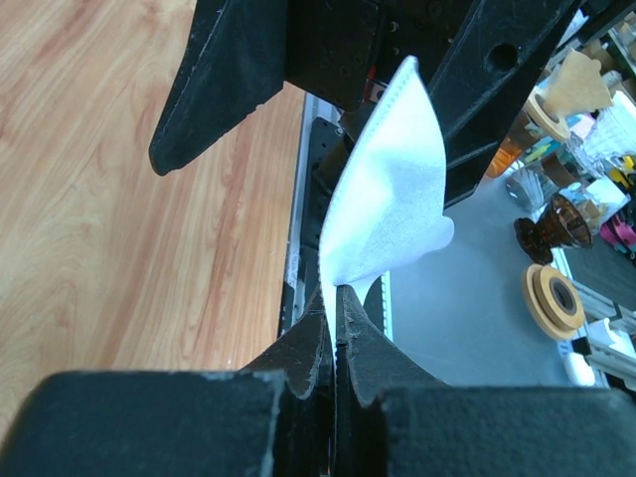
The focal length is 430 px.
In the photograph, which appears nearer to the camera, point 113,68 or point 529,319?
point 113,68

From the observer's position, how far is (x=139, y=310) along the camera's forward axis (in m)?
0.33

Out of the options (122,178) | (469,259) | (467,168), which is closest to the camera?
(467,168)

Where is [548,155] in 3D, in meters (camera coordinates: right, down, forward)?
(0.415, -0.150, 0.752)

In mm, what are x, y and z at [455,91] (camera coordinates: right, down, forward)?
(40, -42, 122)

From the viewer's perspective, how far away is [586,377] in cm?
59.3

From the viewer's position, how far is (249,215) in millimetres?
429

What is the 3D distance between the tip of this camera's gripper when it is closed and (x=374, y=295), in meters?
0.32

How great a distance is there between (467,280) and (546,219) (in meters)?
0.23

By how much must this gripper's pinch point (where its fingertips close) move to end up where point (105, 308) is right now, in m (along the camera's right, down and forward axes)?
(-0.158, 0.032, 0.165)

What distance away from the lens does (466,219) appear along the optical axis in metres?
0.66

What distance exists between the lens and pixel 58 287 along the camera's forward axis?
0.30 m

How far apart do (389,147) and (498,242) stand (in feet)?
2.07

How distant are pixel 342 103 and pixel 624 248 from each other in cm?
428.3

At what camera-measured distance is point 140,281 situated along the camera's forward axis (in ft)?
1.10

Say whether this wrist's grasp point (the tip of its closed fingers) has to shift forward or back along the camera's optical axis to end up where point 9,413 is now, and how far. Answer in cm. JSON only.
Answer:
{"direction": "forward", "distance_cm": 10.7}

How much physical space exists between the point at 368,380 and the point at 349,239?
0.06 metres

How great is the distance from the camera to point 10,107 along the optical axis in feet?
1.14

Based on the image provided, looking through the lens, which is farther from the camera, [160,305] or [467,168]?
[160,305]

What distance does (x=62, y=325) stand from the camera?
0.961 ft

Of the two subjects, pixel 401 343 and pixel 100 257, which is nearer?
pixel 100 257

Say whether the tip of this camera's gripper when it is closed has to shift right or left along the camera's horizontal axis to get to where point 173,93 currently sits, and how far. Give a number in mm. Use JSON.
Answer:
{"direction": "left", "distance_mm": 55}

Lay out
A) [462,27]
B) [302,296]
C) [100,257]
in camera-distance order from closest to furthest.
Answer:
[462,27] → [100,257] → [302,296]

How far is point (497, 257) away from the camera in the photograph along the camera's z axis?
2.161ft

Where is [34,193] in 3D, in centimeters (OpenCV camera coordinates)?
(-20.9, -3.3, 32.6)

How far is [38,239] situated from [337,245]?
10.85 inches

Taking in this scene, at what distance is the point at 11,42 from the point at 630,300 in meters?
3.85
